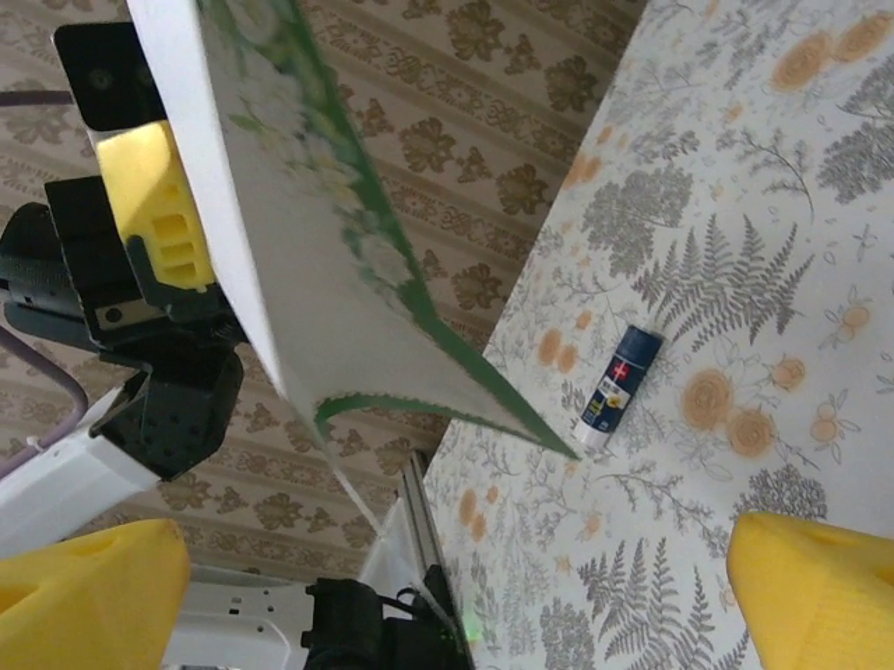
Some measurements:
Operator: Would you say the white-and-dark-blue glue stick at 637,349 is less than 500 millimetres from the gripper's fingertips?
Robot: Yep
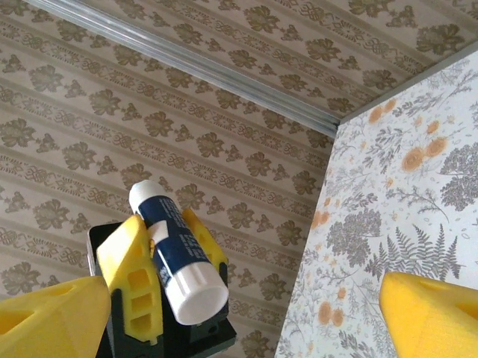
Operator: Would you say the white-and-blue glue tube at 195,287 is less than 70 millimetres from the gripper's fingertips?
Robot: Yep
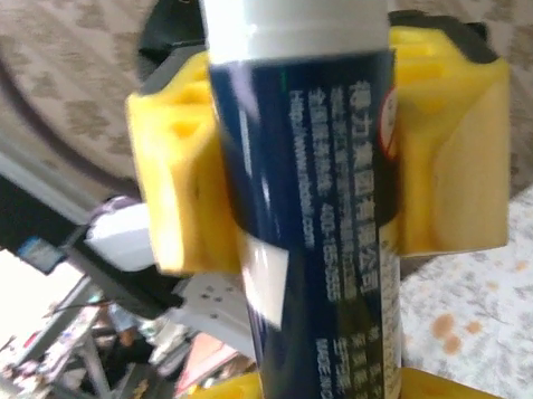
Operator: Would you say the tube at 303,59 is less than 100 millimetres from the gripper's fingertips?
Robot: Yep
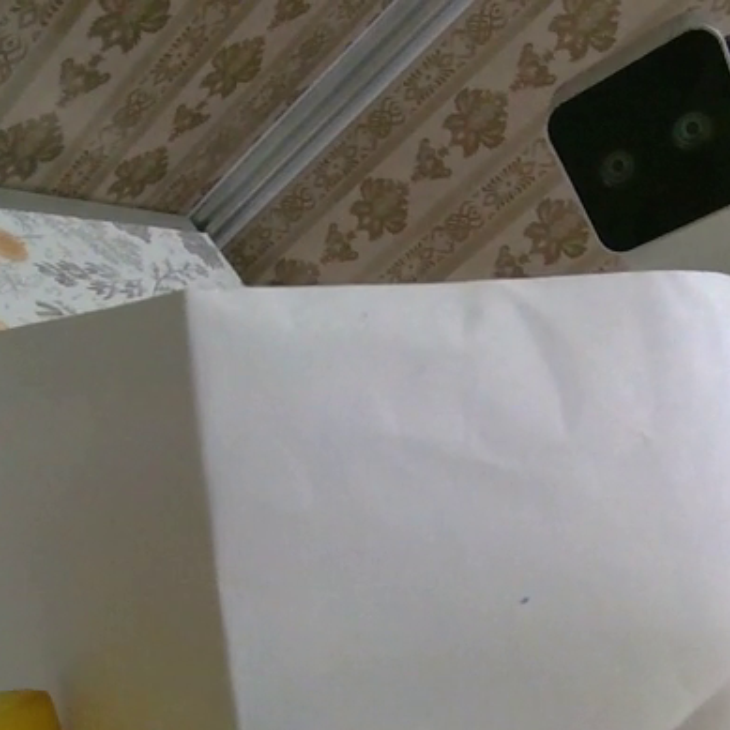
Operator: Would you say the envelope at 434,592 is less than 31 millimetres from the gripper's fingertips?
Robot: Yep
